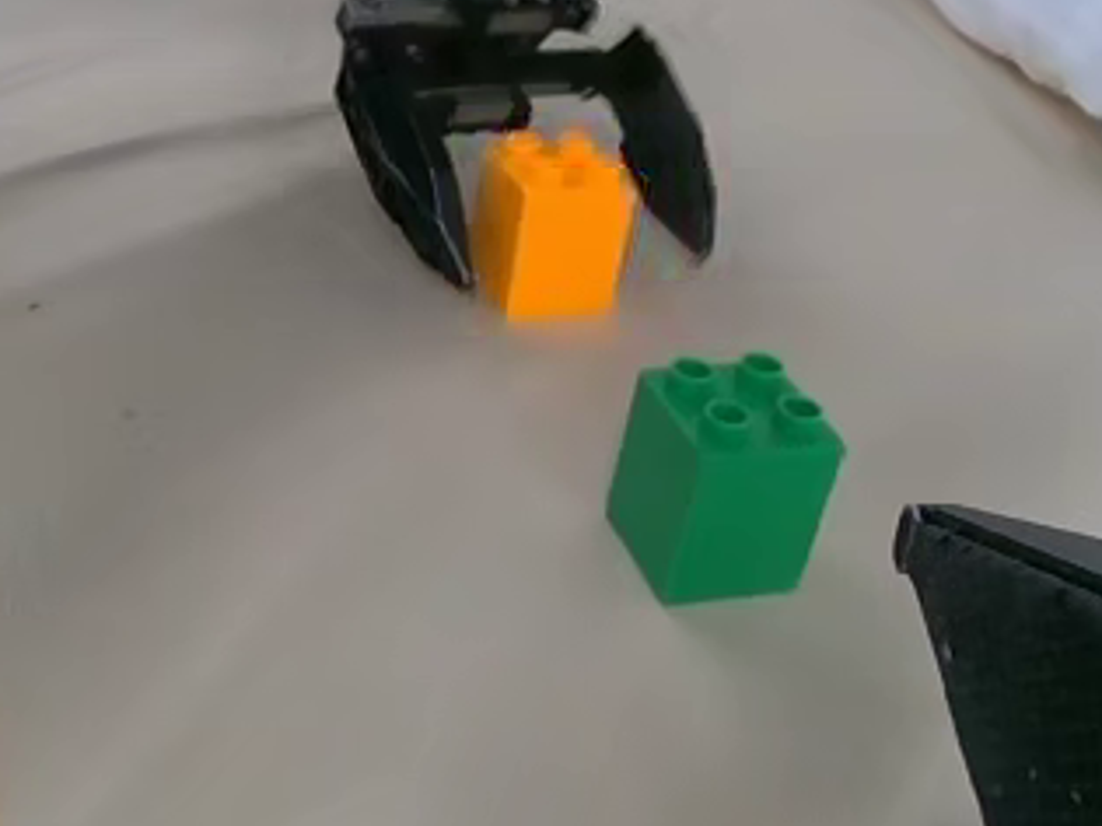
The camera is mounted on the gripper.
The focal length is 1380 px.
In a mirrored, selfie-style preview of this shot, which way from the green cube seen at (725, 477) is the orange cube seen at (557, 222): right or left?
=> right
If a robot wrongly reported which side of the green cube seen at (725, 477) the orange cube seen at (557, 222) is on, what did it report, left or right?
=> right
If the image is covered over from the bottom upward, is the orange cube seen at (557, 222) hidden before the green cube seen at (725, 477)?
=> no
